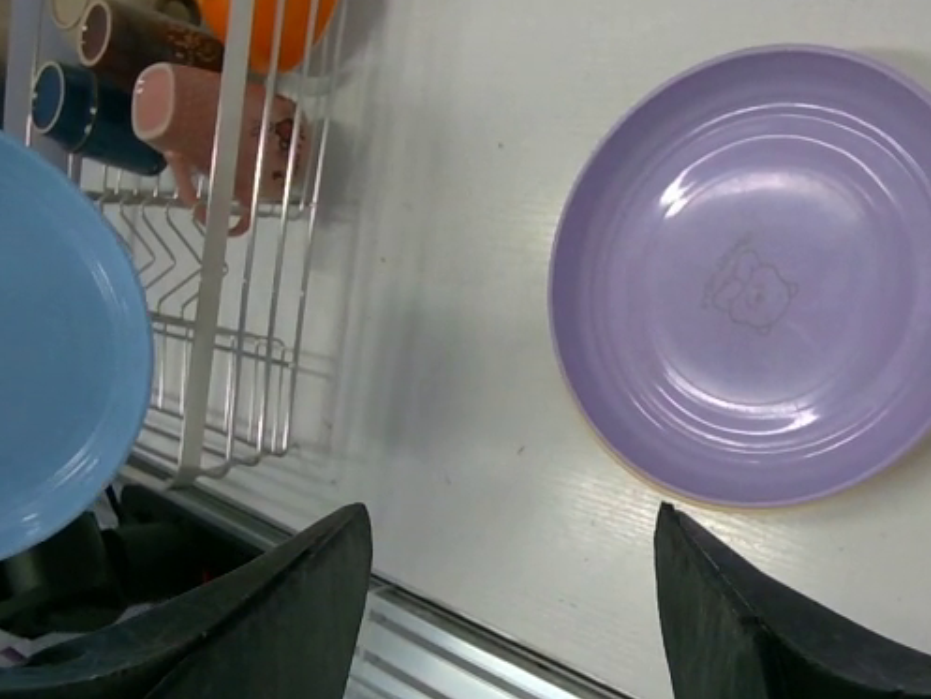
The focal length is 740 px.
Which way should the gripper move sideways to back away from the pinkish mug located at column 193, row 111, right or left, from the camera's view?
right
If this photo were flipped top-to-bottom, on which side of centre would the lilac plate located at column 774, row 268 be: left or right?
right
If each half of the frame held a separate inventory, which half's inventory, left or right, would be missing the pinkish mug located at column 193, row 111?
right
